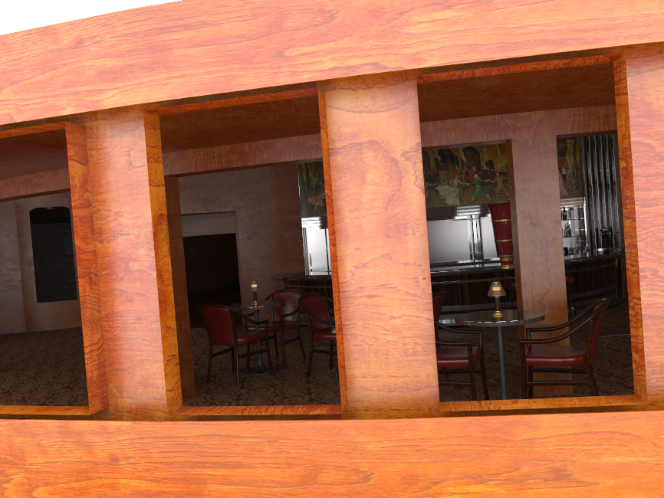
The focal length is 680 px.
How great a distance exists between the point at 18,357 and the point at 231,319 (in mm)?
4593

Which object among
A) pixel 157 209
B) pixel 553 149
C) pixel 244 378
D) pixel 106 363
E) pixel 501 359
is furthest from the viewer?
pixel 244 378

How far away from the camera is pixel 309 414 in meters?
3.19

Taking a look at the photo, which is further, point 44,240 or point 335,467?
point 44,240

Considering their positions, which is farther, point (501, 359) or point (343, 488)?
point (501, 359)

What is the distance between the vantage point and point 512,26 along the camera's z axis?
9.15ft

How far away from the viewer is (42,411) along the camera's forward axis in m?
3.42

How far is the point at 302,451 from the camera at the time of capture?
2.98 m

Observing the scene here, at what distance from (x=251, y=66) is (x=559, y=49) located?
1.28 meters

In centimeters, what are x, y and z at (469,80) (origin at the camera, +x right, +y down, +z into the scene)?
(81, -99, 402)

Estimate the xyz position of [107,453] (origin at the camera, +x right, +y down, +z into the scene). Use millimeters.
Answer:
(-1069, 975, 3205)

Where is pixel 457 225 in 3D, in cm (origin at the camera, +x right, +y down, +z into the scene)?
(278, -52, 1520)

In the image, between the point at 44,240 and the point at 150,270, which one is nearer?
the point at 150,270

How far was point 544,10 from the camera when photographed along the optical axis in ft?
9.09

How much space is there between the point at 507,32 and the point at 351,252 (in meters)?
1.14

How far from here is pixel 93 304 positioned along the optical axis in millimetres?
3369

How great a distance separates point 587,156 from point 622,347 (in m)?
8.80

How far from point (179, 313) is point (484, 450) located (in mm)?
3960

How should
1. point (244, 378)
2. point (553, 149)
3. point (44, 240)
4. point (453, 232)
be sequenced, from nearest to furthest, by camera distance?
1. point (553, 149)
2. point (244, 378)
3. point (453, 232)
4. point (44, 240)

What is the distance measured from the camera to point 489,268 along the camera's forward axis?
11775 mm

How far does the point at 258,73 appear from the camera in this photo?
117 inches

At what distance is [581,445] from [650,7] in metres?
1.77

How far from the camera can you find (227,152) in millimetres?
5871
